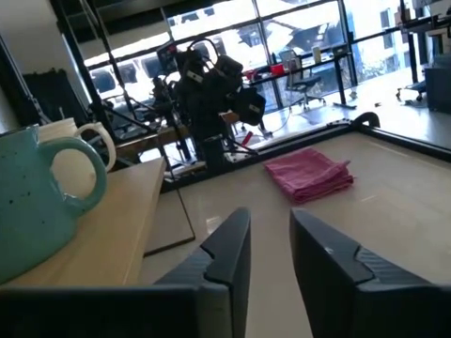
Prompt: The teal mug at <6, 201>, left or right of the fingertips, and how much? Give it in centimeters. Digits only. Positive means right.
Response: -17.1

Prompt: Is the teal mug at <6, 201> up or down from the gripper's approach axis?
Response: down

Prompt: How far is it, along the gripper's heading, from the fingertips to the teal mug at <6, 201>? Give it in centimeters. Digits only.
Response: 8.4

